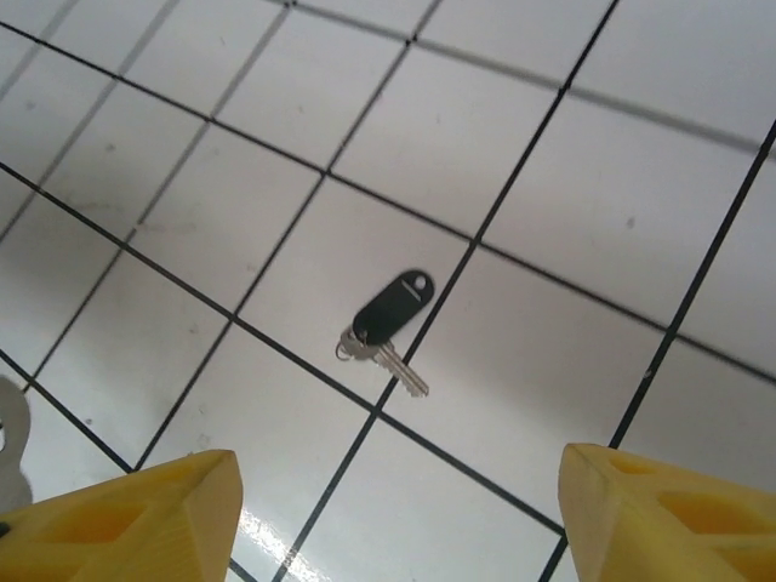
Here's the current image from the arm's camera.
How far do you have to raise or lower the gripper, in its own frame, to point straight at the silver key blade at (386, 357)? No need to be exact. 0.06 metres down.
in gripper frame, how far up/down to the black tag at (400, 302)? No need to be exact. 0.04 metres down.
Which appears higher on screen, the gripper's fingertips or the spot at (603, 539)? The gripper's fingertips.
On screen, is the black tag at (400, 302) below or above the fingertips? Above.
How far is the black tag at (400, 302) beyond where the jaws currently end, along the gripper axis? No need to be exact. About 0.15 metres.
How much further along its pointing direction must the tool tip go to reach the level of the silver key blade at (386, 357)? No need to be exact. About 0.14 metres.
